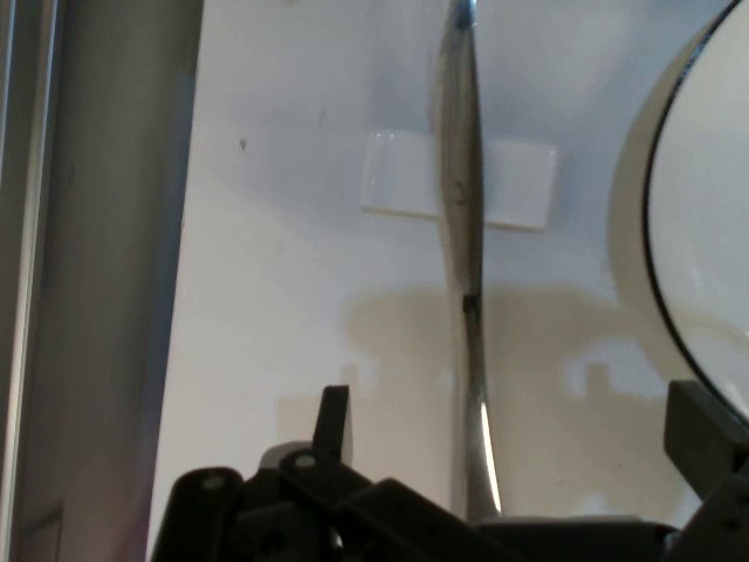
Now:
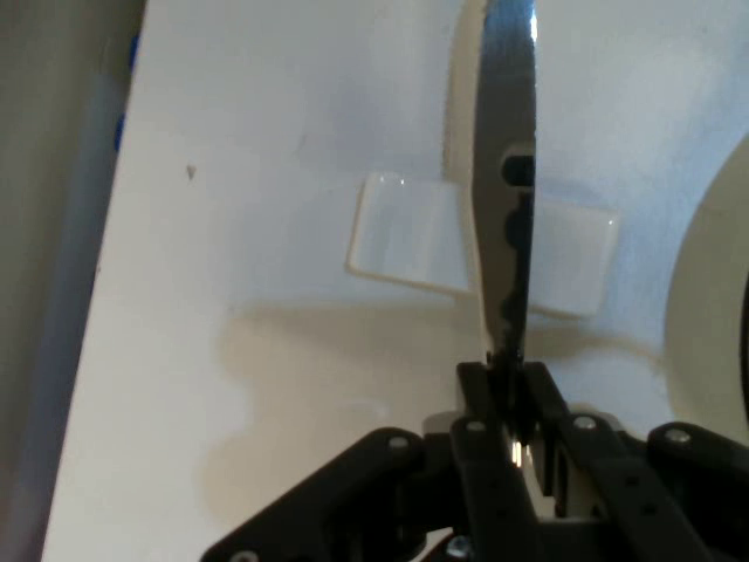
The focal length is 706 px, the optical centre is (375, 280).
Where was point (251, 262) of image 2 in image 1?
[291, 209]
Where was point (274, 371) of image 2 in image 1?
[313, 291]
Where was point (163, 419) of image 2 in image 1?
[237, 332]
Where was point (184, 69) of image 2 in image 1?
[232, 65]
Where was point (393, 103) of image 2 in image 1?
[387, 75]
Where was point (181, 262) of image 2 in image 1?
[241, 213]
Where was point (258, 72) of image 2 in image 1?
[285, 61]
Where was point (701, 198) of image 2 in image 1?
[629, 126]
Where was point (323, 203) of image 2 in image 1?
[340, 158]
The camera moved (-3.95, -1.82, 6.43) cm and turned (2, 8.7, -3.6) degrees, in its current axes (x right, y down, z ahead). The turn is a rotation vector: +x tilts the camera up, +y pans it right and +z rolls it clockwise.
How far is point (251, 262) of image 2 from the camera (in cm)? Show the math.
In image 1: (291, 209)
Lens distortion: small
Without the rotation = (291, 209) rotated by (-2, -8.7, 3.6) degrees = (184, 223)
Shift in x = 184 − 251 = -67 px
Pixels from centre = 184 − 375 = -191 px
Depth = (focal length × move right − pixels from centre × move ahead) / shift = (706 × (-3.95) − (-191) × 6.43) / (-67) = (-2788.7 − (-1228.13)) / (-67) = -1560.57 / (-67) = 23.3 cm
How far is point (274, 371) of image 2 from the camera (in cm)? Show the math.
In image 1: (313, 291)
Lens distortion: small
Without the rotation = (313, 291) rotated by (-2, -8.7, 3.6) degrees = (201, 309)
Shift in x = 201 − 274 = -73 px
Pixels from centre = 201 − 375 = -174 px
Depth = (focal length × move right − pixels from centre × move ahead) / shift = (706 × (-3.95) − (-174) × 6.43) / (-73) = (-2788.7 − (-1118.82)) / (-73) = -1669.88 / (-73) = 22.9 cm
